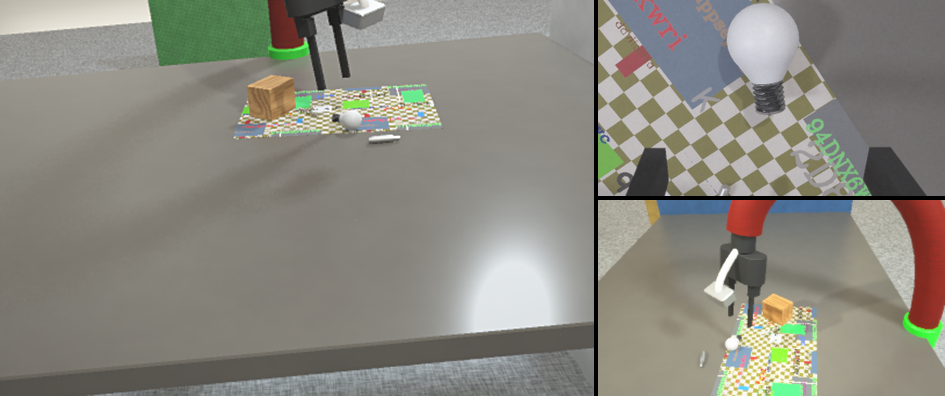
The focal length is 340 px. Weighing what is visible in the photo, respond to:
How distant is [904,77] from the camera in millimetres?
171

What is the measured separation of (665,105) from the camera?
0.534 ft

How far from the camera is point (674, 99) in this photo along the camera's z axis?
0.162 metres

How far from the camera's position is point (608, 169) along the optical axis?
16.9 centimetres

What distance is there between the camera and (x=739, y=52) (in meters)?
0.133

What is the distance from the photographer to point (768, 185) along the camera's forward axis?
7.11 inches

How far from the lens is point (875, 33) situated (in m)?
0.164
